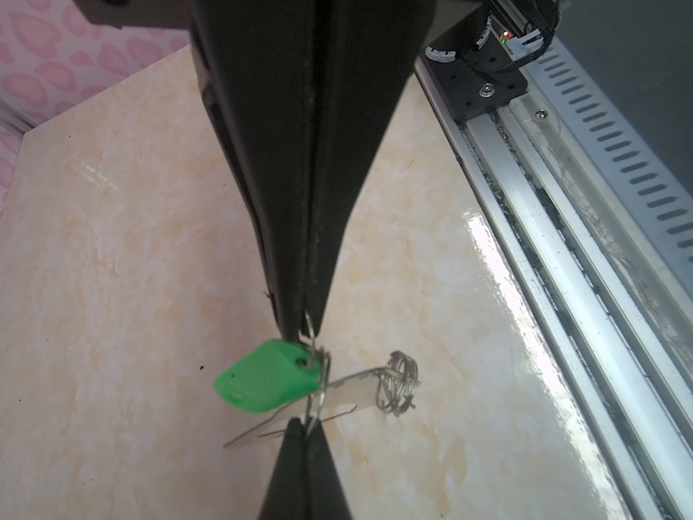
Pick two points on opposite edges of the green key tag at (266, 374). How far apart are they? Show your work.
True span ≈ 1.8 cm
Edges: (251, 352), (286, 402)
Span in pixels = √((286 − 251)² + (402 − 352)²) = 61 px
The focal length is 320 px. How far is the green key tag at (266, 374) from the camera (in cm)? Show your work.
Distance = focal length × true span / span in pixels = 320 × 1.8 / 61 = 9.4 cm
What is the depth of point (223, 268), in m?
0.365
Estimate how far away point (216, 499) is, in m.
0.278
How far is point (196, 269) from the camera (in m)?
0.377
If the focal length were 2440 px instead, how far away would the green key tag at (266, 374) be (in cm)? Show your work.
Distance = focal length × true span / span in pixels = 2440 × 1.8 / 61 = 72.0 cm
